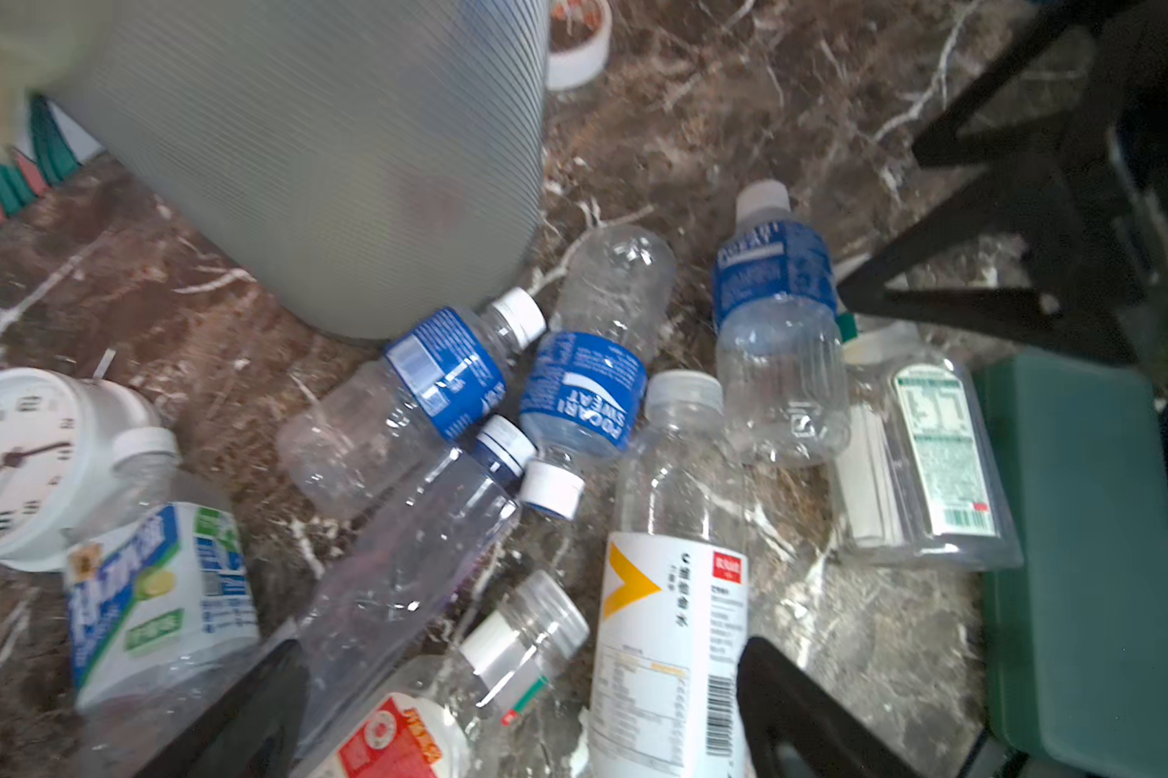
Operator: If the white clock and the barcode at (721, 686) traded places in a tray, with the white clock moving to where the barcode is, which way in the image would the white clock move, left or right? Answer in JSON.
Robot: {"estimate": "right"}
Operator: If the white clock were nudged slightly to the right from the camera's view, would the white clock and the barcode end up closer together or further apart? Answer in JSON.
Robot: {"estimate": "closer together"}
